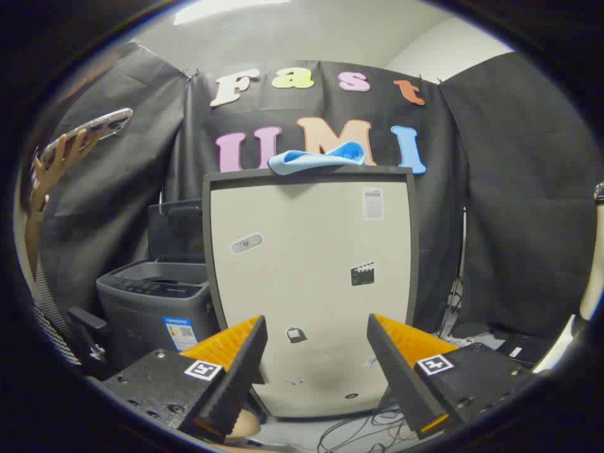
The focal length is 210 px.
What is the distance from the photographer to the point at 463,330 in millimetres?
887

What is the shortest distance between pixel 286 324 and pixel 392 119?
3.551ft

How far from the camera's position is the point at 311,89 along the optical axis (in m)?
0.83

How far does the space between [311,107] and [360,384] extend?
1184mm

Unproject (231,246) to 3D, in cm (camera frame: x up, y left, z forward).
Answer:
(-3.7, 11.6, 32.2)

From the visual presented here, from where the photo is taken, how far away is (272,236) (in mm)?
328

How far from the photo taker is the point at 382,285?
343 mm

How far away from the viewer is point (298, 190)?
1.078 ft

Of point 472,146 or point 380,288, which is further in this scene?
point 472,146

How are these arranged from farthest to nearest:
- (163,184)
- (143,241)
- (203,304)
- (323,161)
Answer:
(163,184) > (143,241) > (203,304) > (323,161)

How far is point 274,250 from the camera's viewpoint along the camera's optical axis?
32.8 cm

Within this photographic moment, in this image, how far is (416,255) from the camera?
350 millimetres

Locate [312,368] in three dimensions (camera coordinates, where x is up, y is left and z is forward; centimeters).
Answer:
(-33.0, -1.4, 32.3)

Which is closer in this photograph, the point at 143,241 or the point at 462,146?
the point at 143,241

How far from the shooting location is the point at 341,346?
331 mm

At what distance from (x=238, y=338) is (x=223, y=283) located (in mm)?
235

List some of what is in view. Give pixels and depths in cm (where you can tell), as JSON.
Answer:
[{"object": "phone", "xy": [100, 127]}, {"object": "tall beige panel", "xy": [314, 283], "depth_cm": 33.3}, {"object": "grey washer", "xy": [153, 307], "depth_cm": 33.4}, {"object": "blue cloth", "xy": [317, 158], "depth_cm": 30.4}]

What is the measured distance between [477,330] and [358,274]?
136.1 cm
